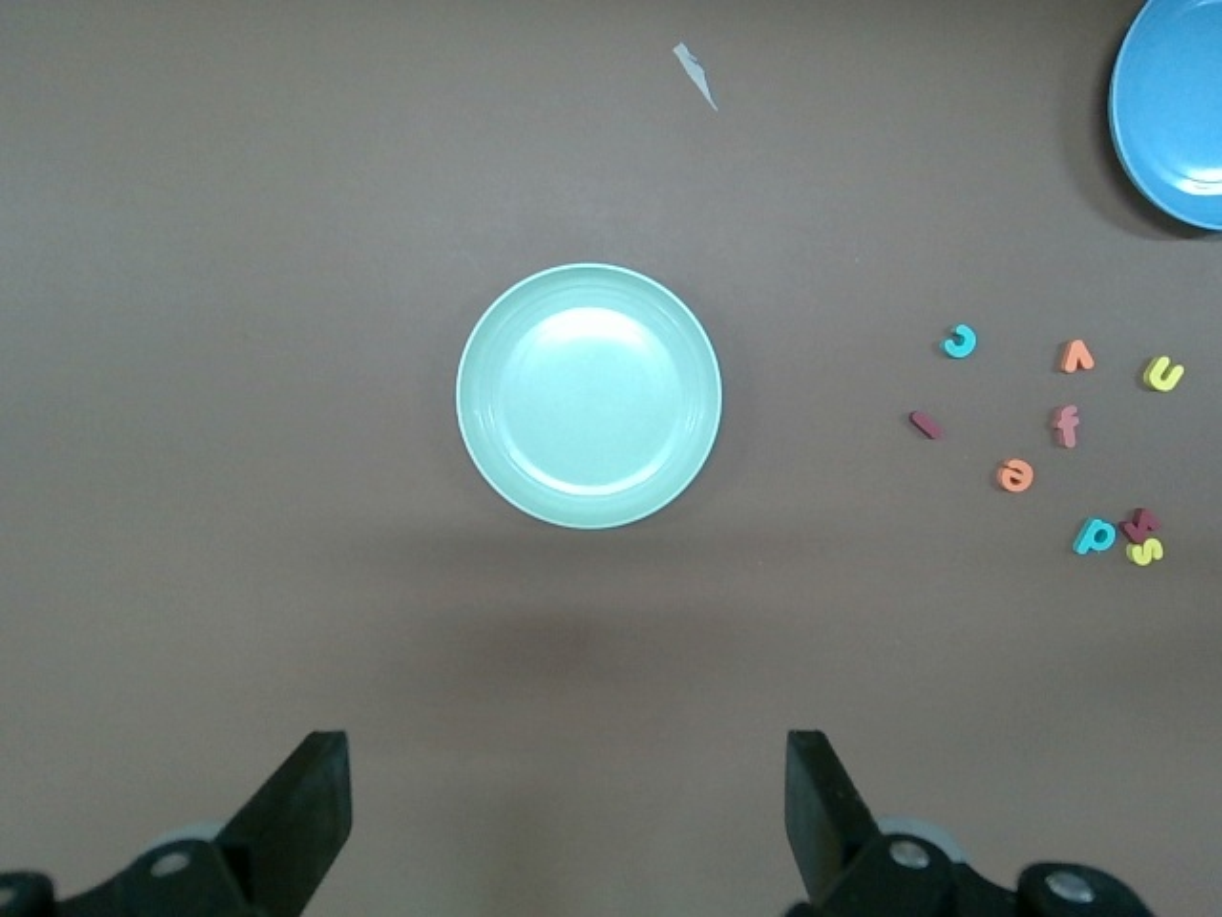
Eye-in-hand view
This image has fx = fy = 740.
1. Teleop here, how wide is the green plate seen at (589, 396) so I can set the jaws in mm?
approximately 198 millimetres
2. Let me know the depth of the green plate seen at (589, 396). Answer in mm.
approximately 570 millimetres
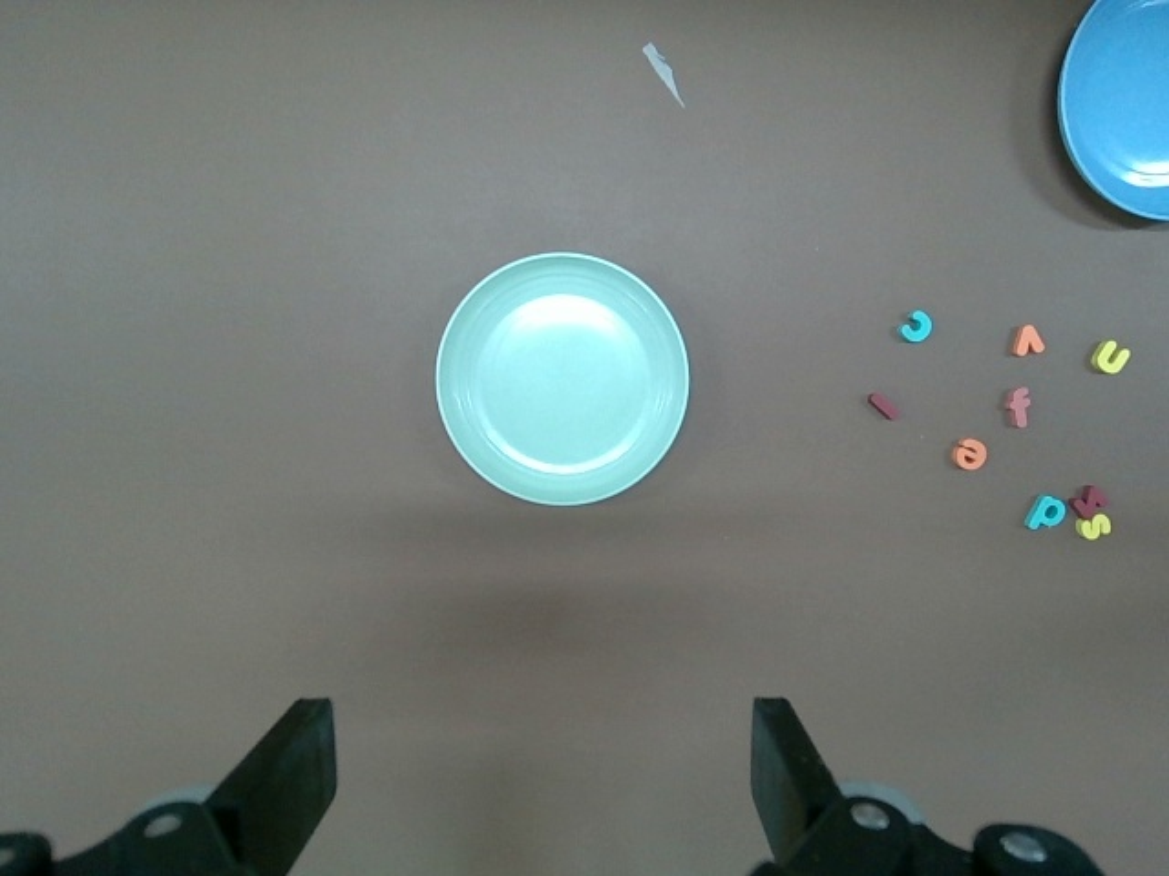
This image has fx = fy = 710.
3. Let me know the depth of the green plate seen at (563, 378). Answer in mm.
approximately 572 millimetres
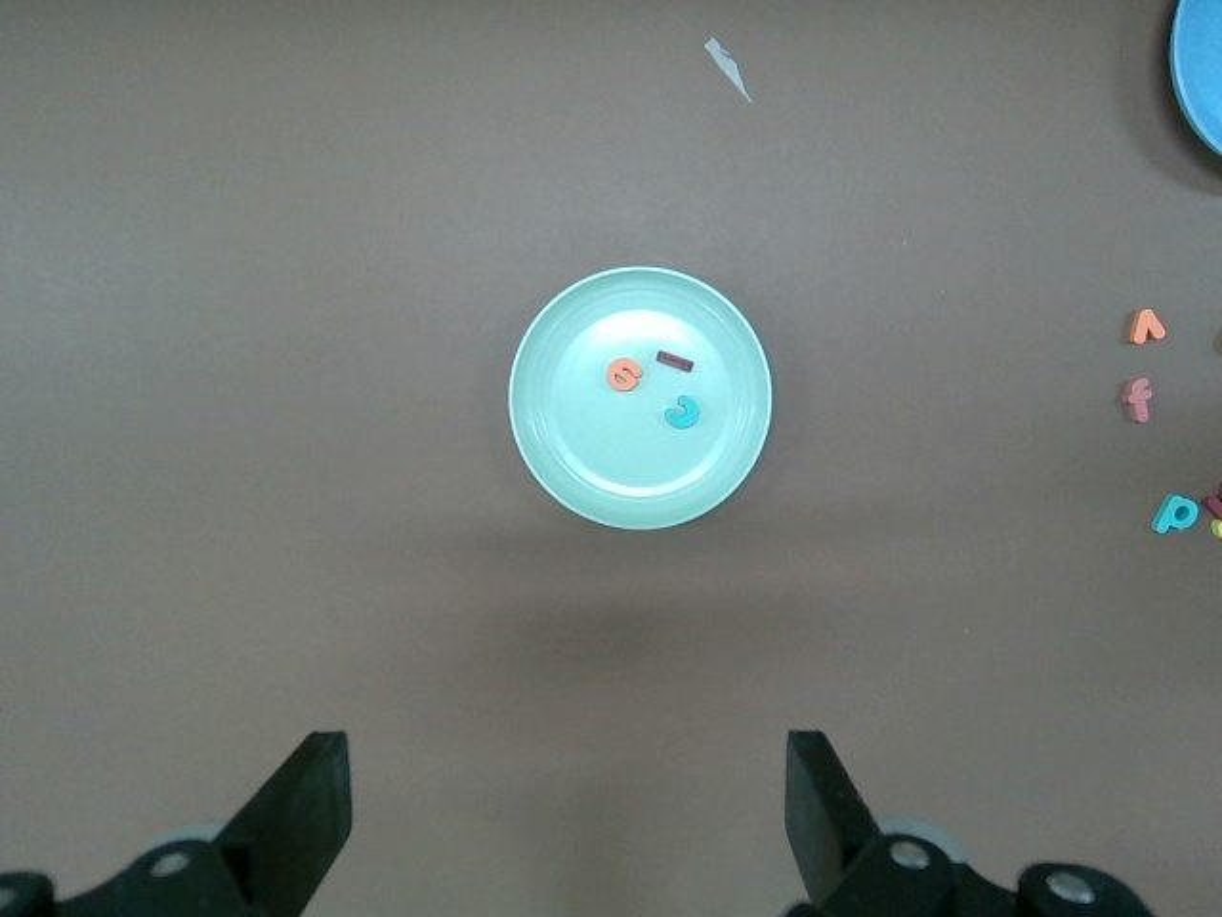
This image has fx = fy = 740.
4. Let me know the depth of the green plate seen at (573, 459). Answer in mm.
approximately 582 millimetres
